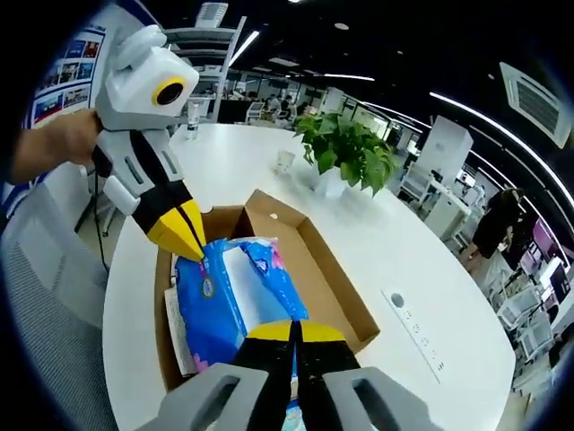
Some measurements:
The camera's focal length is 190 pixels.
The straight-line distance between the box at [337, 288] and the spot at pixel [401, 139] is twenty feet.
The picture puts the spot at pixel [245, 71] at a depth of fourteen feet.
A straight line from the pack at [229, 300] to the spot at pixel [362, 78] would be nineteen feet long.
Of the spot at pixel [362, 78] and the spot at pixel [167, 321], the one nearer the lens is the spot at pixel [167, 321].
